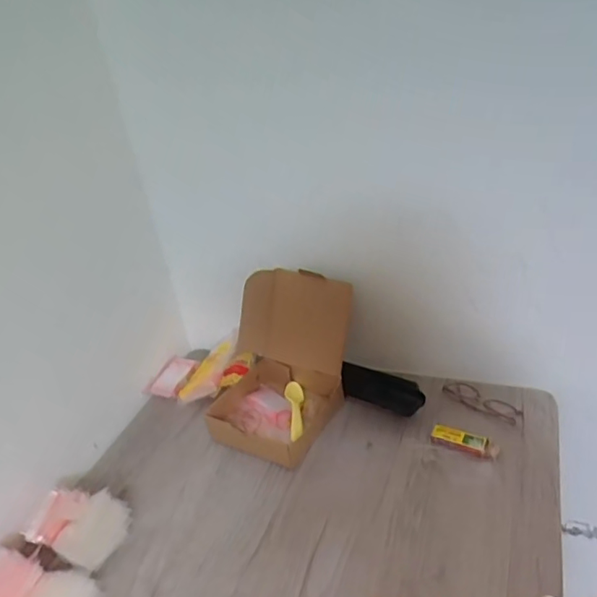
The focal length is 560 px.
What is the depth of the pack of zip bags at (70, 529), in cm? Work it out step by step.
Edges: (44, 502), (121, 543)
True span: about 11.3 cm
Span in the image = sqrt((121 - 44)^2 + (543 - 502)^2) = 87 px
Depth = focal length * true span / span in the image = 560 * 11.3 / 87 = 72.7 cm
